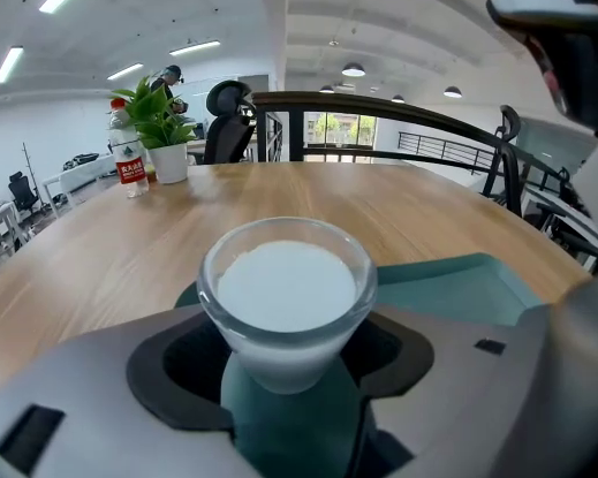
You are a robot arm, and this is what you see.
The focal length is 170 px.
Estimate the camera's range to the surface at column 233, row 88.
Roughly 61.4 cm.
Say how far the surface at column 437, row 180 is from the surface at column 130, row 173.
Close to 102.8 cm.
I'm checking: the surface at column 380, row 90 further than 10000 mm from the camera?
No
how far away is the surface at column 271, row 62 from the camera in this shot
The camera is 362.7 cm from the surface at column 271, row 62.
